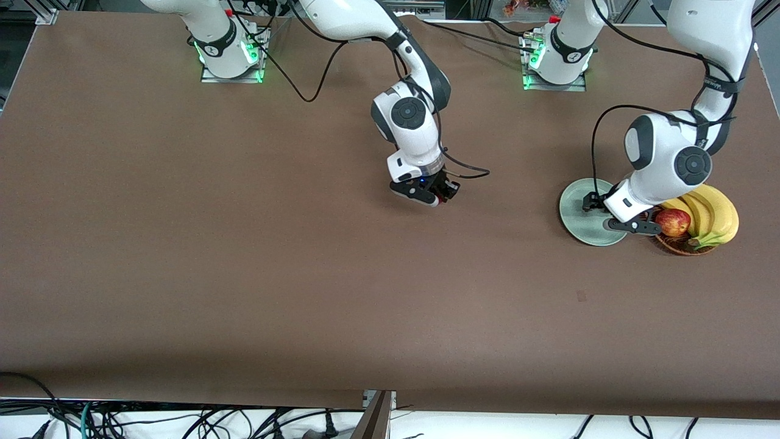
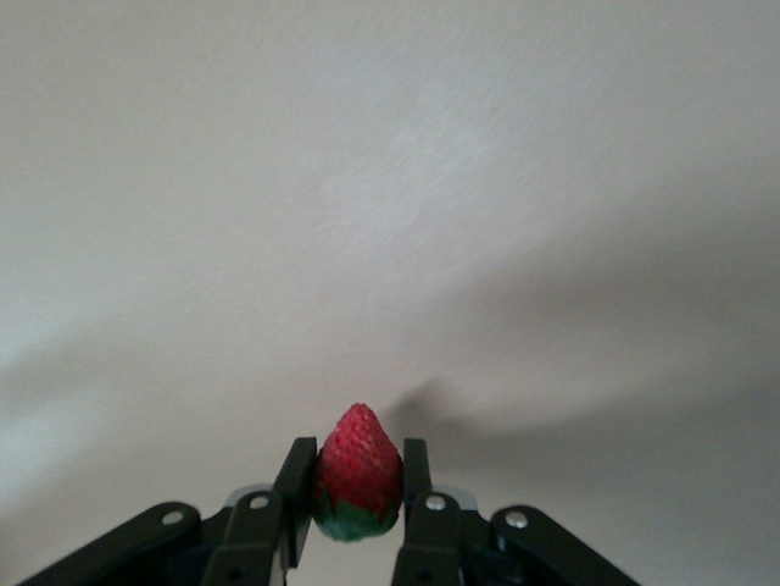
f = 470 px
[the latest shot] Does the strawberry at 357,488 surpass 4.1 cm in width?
No.
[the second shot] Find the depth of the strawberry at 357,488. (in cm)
Around 13.3 cm.
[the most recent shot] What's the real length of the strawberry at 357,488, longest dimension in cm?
Around 3.9 cm.
